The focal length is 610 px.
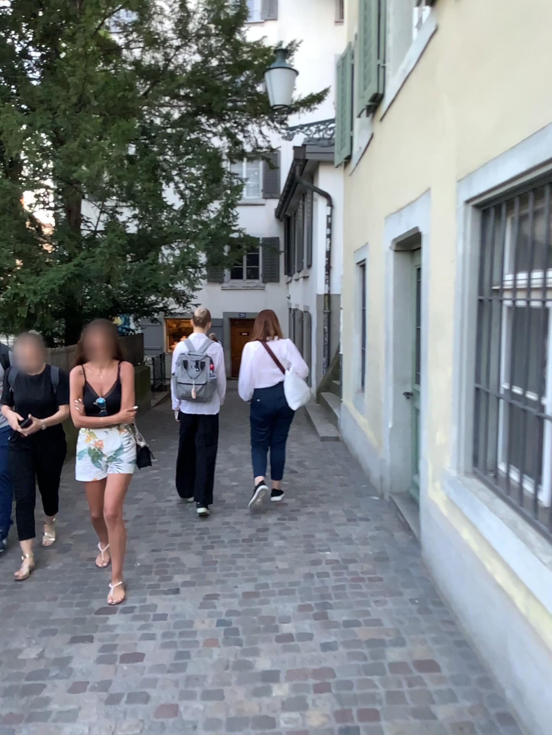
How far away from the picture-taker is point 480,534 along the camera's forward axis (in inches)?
108

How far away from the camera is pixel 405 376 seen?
195 inches

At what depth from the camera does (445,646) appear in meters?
2.79

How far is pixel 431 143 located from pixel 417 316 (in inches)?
60.9

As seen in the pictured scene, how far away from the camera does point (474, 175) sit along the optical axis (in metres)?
2.76

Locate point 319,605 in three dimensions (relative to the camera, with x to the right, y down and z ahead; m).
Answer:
(0.24, 1.31, 3.24)

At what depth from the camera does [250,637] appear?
2.94m

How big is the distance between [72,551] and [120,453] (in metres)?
1.15

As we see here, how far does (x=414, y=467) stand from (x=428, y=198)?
2.34 m

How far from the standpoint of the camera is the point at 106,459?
3.54 m

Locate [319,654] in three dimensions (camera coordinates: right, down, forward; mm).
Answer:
(200, 1336, 2752)

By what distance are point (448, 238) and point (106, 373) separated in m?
2.04

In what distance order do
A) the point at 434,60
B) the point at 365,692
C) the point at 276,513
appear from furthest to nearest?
1. the point at 276,513
2. the point at 434,60
3. the point at 365,692

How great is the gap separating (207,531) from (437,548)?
1.80 meters

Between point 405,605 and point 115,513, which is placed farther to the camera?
point 115,513

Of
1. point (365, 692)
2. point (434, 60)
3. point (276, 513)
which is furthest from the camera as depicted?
point (276, 513)

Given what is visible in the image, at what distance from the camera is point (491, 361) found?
10.0ft

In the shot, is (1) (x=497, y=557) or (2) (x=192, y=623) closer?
(1) (x=497, y=557)

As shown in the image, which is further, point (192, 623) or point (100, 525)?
point (100, 525)

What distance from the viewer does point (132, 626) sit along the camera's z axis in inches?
123

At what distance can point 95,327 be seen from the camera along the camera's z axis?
11.9 feet

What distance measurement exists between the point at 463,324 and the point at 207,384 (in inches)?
94.2

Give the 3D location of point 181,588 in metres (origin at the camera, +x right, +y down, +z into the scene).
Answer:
(-0.54, 1.33, 3.54)
